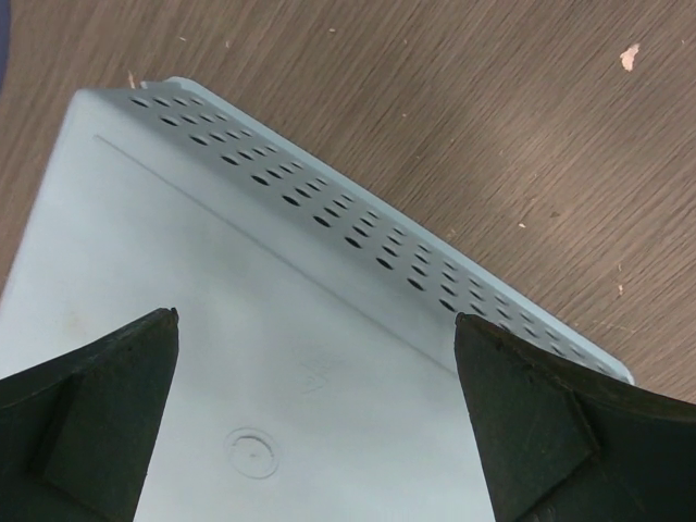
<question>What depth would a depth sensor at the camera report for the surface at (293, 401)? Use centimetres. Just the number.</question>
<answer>18.5</answer>
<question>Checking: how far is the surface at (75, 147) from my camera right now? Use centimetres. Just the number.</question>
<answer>17.2</answer>
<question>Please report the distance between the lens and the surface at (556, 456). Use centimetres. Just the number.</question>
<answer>8.7</answer>
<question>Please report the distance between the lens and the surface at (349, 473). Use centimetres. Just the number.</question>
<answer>19.0</answer>
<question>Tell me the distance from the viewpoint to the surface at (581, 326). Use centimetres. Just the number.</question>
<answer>24.2</answer>
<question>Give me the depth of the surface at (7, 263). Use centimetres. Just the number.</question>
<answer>29.4</answer>
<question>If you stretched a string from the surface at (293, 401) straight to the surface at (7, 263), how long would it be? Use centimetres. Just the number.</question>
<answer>23.6</answer>
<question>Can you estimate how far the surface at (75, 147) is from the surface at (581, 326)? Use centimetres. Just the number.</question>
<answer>24.3</answer>
